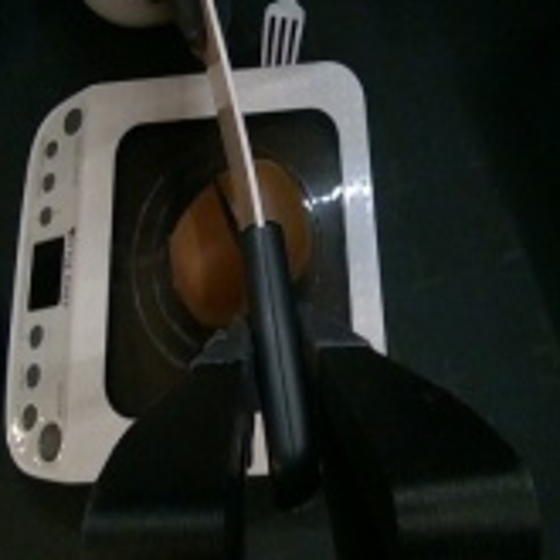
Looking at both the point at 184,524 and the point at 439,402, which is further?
the point at 439,402

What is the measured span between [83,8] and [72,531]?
0.243m

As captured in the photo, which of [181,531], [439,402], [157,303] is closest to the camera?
[181,531]

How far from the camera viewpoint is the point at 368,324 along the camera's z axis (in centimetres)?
24.7

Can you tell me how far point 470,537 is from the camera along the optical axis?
0.236ft

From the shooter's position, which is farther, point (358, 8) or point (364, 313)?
point (358, 8)

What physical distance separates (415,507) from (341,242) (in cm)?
19.1

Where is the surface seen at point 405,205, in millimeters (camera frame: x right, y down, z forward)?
(69, -31, 295)

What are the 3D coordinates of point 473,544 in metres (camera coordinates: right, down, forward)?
(0.026, 0.026, 0.072)

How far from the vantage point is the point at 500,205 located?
0.966ft

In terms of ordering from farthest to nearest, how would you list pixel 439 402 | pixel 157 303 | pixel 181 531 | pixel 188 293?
pixel 157 303, pixel 188 293, pixel 439 402, pixel 181 531

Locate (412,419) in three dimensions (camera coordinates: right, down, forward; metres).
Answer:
(0.021, 0.017, 0.087)

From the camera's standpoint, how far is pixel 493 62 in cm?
31.8

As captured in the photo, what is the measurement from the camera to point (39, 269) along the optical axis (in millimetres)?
269

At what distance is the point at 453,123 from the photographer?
30.8 centimetres

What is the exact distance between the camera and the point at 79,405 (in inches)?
9.64

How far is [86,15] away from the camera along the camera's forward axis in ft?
1.115

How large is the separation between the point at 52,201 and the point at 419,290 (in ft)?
0.645

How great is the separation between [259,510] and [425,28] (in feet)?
0.759

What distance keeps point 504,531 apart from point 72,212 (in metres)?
0.247

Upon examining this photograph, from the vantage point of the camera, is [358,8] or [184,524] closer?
[184,524]

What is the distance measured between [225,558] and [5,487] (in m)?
0.242

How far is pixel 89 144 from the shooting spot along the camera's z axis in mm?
278
